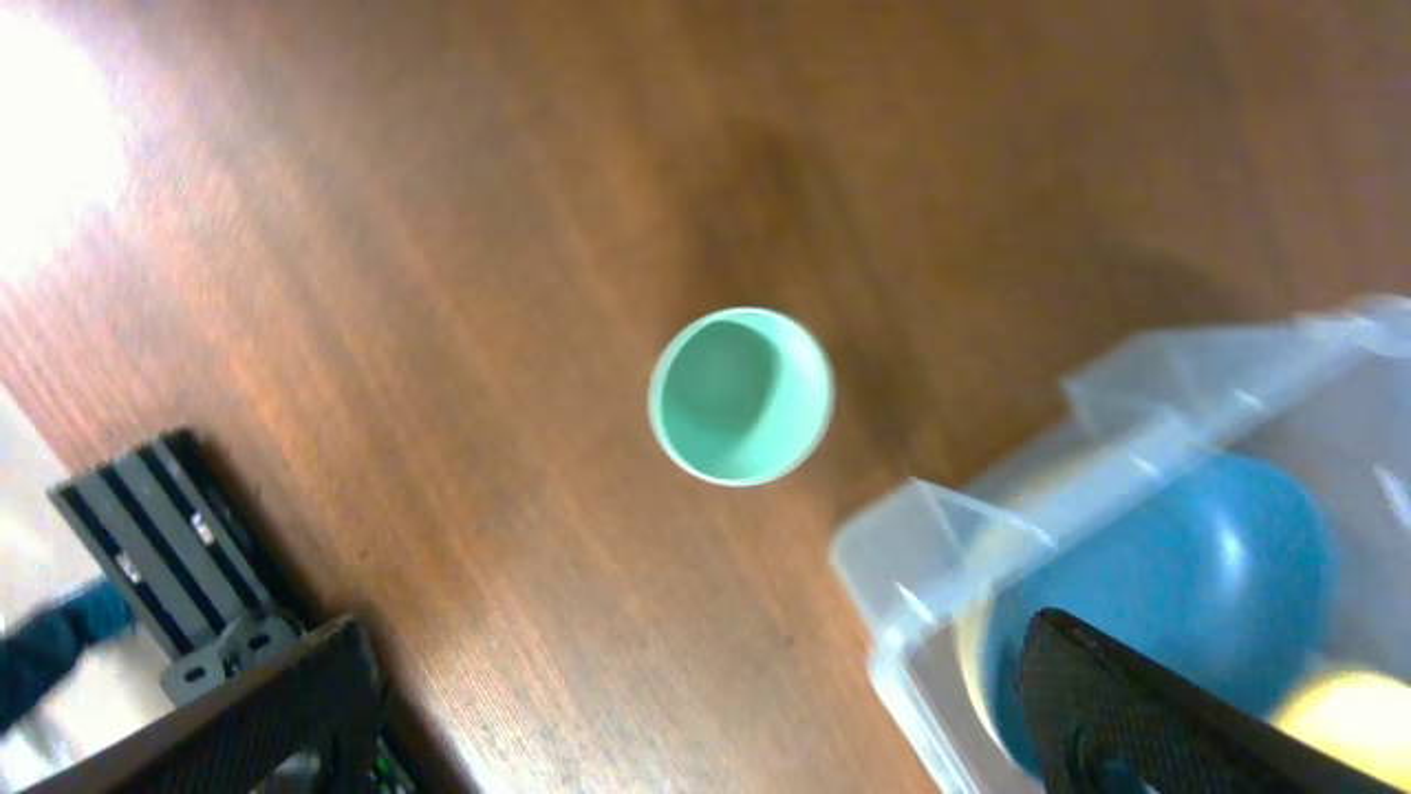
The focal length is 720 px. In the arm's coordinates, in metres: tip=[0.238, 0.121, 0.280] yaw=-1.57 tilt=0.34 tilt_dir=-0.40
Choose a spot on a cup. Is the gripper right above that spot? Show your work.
Cup: at (741, 378)
Spot straight below the gripper: (631, 380)
Offset right in the image ≈ 0.058 m
Offset up in the image ≈ 0.003 m
Image right, in the arm's axes = (cos(yaw), sin(yaw)) = (cos(-1.57), sin(-1.57)) = (0.001, -1.000)
Image up, in the arm's axes = (-sin(yaw), cos(yaw)) = (1.000, 0.001)
Move = offset right × image right + offset up × image up = 0.058 × (0.001, -1.000) + 0.003 × (1.000, 0.001) = (0.003, -0.058) m
Goal = tip + move = (0.238, 0.121) + (0.003, -0.058) = (0.241, 0.063) m
Length of the move = √(0.003² + (-0.058)²) = 0.058 m
Lined up (within 0.02 m)? 0.058 ≥ 0.02, so no
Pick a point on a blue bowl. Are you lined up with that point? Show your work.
Blue bowl: at (1202, 576)
Spot straight below the gripper: (631, 380)
Offset right in the image ≈ 0.331 m
Offset up in the image ≈ -0.113 m
Image right, in the arm's axes = (cos(yaw), sin(yaw)) = (cos(-1.57), sin(-1.57)) = (0.001, -1.000)
Image up, in the arm's axes = (-sin(yaw), cos(yaw)) = (1.000, 0.001)
Move = offset right × image right + offset up × image up = 0.331 × (0.001, -1.000) + (-0.113) × (1.000, 0.001) = (-0.113, -0.331) m
Goal = tip + move = (0.238, 0.121) + (-0.113, -0.331) = (0.125, -0.210) m
Length of the move = √((-0.113)² + (-0.331)²) = 0.350 m
Lined up (within 0.02 m)? 0.350 ≥ 0.02, so no
